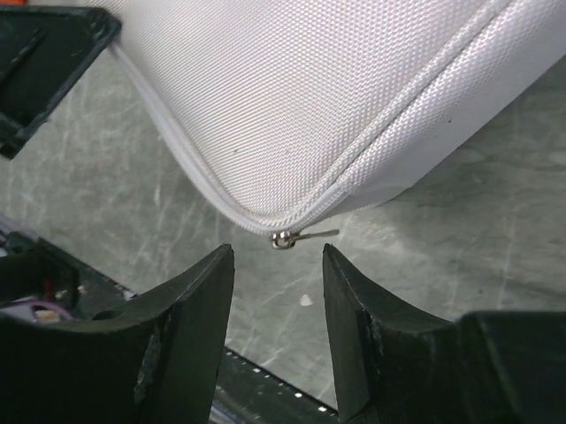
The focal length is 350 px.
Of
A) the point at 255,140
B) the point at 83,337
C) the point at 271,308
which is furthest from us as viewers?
the point at 271,308

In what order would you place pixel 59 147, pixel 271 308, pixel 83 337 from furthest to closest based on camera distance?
1. pixel 59 147
2. pixel 271 308
3. pixel 83 337

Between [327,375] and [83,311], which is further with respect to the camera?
[83,311]

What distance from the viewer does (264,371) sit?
0.283m

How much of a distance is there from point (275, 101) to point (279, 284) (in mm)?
162

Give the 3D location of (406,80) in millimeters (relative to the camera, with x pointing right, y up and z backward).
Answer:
(36, 40, -108)

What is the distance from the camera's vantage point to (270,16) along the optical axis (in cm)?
12.9

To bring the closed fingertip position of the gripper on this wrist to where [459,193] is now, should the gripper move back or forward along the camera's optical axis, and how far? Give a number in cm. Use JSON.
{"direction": "forward", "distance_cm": 3.6}

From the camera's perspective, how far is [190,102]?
0.161m

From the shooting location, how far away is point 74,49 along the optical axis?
0.179m

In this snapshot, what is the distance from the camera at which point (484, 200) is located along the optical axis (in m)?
0.179

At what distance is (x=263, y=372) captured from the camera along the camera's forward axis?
28.4cm

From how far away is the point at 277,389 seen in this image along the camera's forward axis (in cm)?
27.7

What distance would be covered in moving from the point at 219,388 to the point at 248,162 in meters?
0.254

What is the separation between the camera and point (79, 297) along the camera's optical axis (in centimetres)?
44.9

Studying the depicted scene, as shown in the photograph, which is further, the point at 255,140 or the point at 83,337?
the point at 255,140

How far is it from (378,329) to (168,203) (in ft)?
0.965

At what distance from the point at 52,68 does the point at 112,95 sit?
19.1 cm

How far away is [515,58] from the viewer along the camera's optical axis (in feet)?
0.348

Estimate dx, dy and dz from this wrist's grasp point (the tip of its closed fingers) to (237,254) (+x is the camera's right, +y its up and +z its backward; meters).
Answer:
(-0.038, -0.018, -0.134)

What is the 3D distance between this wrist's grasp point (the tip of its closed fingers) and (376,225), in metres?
0.087

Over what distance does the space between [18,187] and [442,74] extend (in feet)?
2.038

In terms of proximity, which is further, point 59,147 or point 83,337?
point 59,147

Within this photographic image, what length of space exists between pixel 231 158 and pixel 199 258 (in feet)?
0.590

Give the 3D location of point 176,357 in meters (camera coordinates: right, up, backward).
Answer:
(-0.025, -0.032, -0.076)

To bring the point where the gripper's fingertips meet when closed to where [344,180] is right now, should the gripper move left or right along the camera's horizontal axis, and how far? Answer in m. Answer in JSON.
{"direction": "right", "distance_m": 0.024}

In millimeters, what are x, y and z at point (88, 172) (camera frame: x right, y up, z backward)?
(-233, 43, -398)
